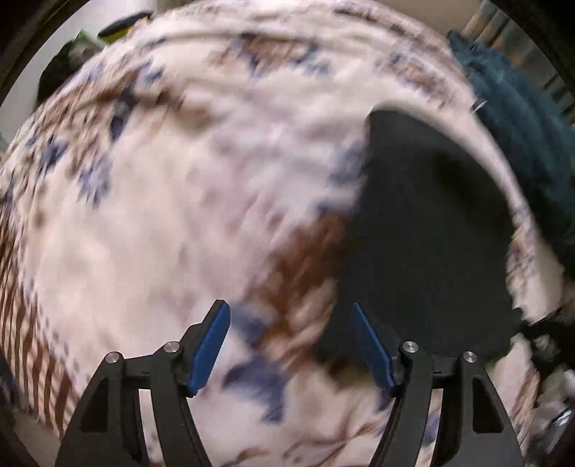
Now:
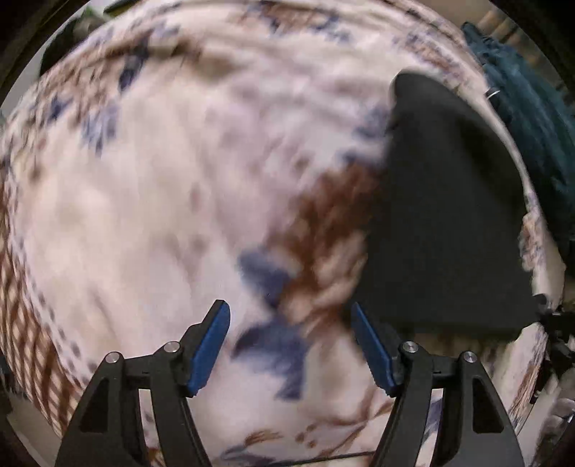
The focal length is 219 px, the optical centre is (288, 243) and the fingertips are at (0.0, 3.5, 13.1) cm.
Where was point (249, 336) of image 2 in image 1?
[235, 372]
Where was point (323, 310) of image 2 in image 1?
[298, 350]
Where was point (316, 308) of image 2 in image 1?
[291, 349]
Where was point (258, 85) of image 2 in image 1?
[236, 138]
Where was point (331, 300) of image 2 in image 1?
[304, 342]
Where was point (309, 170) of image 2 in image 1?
[283, 226]
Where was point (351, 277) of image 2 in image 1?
[323, 320]
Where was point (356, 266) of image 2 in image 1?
[327, 310]
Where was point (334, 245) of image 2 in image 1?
[306, 294]
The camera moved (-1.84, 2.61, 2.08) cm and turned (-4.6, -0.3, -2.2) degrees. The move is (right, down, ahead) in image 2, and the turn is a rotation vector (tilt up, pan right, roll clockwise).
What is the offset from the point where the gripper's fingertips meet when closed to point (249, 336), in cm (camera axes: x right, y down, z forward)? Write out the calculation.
In image 1: (235, 372)
Lens distortion: too large to triangulate
Estimated depth ≈ 13.2 cm
Right of the camera ≈ -2.5 cm
Down from the camera ≈ 6.1 cm
From the fingertips = (right, down, depth) - fingertips = (-2.5, 6.1, 13.2) - (0.0, 3.5, 13.1) = (-2.5, 2.6, 0.1) cm
Would closing now pinch that exact spot? no
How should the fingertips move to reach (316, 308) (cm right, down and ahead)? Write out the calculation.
In image 1: (291, 349)
Lens distortion: small
Without the rotation = (291, 349) rotated by (4.6, 0.3, 2.2) degrees = (288, 328)
Disparity in x = 288 - 316 = -28 px
Pixels from centre = 288 - 288 = 0 px
Depth = (focal length · move right - pixels from centre · move ahead) / disparity = (219 · (-1.84) - 0 · 2.08) / (-28) = (-402.96 - 0) / (-28) = -402.96 / (-28) = 14.4 cm
Right of the camera ≈ 1.9 cm
Down from the camera ≈ 4.5 cm
From the fingertips = (right, down, depth) - fingertips = (1.9, 4.5, 14.4) - (0.0, 3.5, 13.1) = (1.9, 1.0, 1.3) cm
Would closing now pinch that exact spot? maybe
